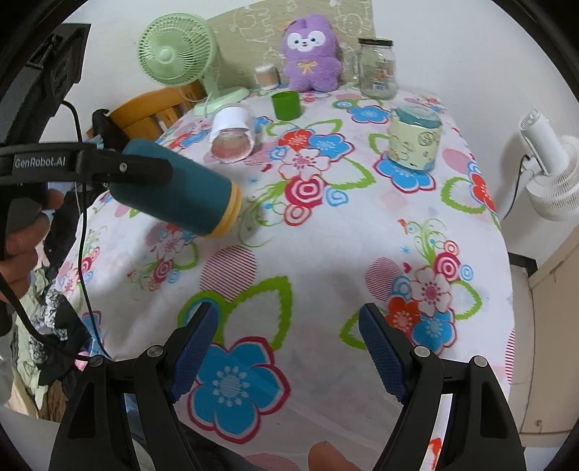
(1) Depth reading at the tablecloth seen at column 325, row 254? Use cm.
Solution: ~19.3 centimetres
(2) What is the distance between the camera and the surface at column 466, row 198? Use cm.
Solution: ~19.4 centimetres
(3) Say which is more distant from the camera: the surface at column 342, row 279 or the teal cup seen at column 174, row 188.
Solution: the surface at column 342, row 279
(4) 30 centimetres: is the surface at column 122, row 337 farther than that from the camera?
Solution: no
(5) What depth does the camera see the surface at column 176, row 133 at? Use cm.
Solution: ~46.1 centimetres
